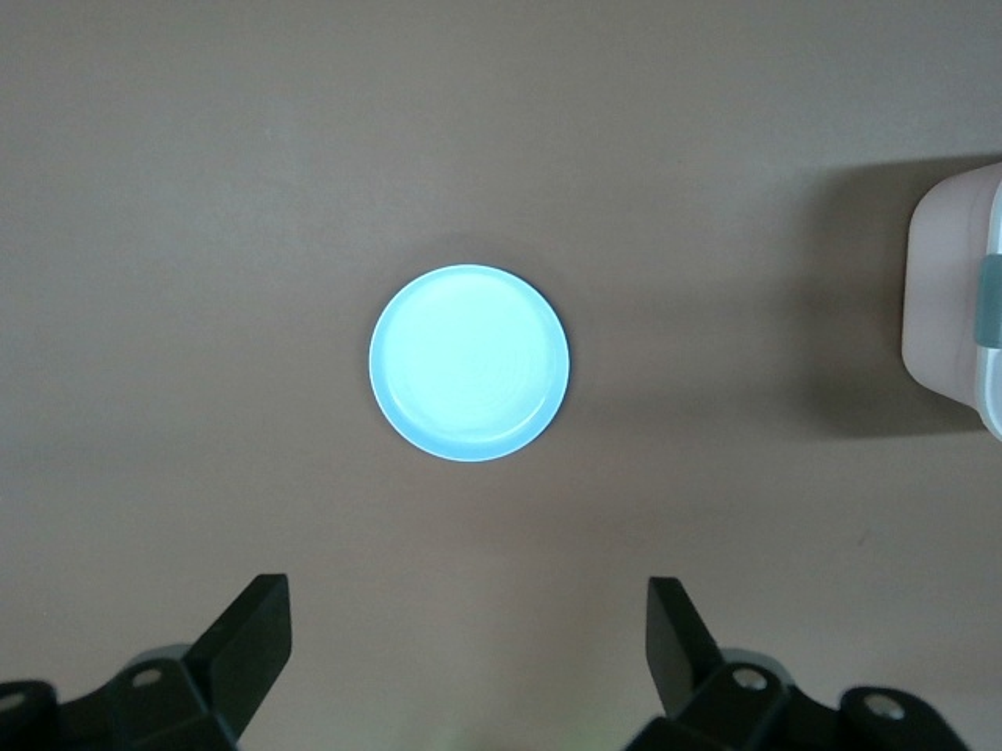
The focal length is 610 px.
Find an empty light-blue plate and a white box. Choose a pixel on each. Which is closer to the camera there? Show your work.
Empty light-blue plate: pixel (472, 363), depth ≈ 57.9 cm
White box: pixel (947, 299), depth ≈ 48.4 cm
Compare the depths: 48.4 < 57.9
Answer: white box
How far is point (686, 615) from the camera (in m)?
0.129
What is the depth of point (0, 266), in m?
0.567
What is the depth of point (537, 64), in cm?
52.5
